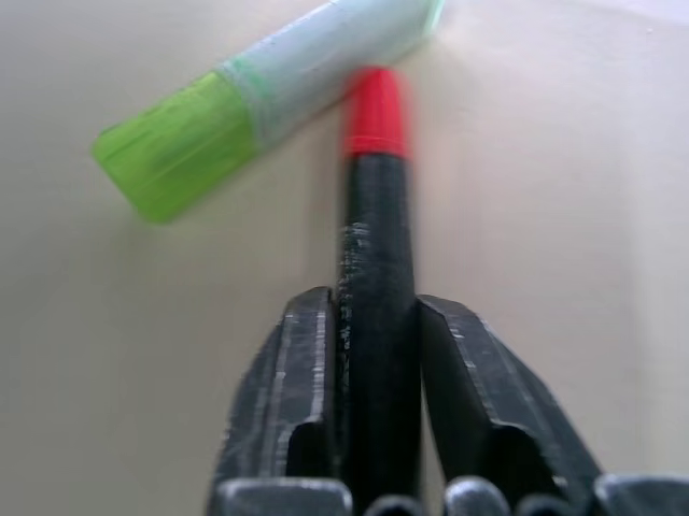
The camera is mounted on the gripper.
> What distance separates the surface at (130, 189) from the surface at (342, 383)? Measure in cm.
approximately 6.5 cm
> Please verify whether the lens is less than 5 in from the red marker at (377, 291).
yes
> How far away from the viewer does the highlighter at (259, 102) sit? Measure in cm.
approximately 10.7 cm
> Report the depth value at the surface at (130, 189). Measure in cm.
approximately 9.7 cm
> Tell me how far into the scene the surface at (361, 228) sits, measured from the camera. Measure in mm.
approximately 98 mm
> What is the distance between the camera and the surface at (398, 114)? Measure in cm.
approximately 11.4 cm
